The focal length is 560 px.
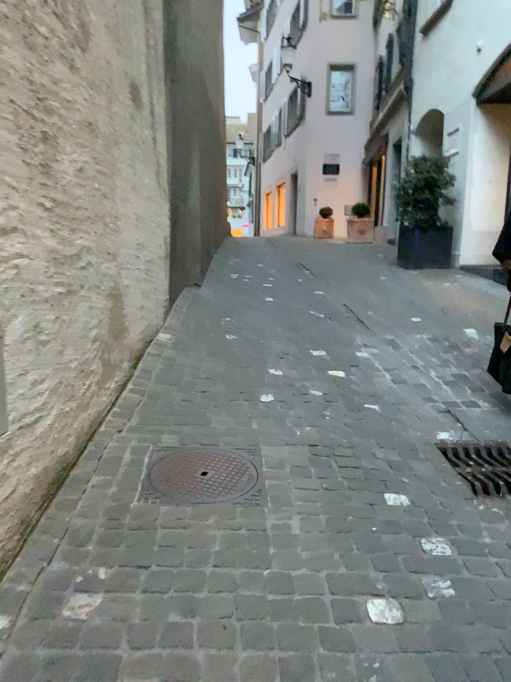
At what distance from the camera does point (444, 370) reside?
12.7 ft

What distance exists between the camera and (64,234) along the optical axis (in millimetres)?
2131

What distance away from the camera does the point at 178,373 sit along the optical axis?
11.7 feet

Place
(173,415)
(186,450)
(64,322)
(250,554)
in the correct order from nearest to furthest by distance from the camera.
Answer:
(250,554), (64,322), (186,450), (173,415)

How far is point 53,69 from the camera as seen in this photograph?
2045 mm

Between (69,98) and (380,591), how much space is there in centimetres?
210

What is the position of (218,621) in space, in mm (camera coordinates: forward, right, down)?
(1592, -102, 810)

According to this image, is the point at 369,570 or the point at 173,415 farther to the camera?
the point at 173,415

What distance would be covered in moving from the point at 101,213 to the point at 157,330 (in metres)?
1.82

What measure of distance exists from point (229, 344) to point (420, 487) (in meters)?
2.13

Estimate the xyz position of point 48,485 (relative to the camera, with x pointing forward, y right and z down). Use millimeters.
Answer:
(2037, -746, 546)

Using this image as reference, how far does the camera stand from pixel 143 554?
1.86 meters

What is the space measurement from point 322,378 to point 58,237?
6.70ft

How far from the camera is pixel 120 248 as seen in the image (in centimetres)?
307

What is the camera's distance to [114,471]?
93.5 inches

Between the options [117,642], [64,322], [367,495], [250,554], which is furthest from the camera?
[367,495]

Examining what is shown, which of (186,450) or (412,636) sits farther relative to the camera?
(186,450)

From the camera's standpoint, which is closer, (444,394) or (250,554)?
(250,554)

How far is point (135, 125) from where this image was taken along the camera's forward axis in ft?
12.0

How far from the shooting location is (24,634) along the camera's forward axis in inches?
59.6

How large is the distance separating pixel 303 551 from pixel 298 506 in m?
0.29

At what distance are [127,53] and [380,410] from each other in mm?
2565

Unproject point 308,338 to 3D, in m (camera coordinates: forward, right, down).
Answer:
(4.49, 0.43, 0.04)
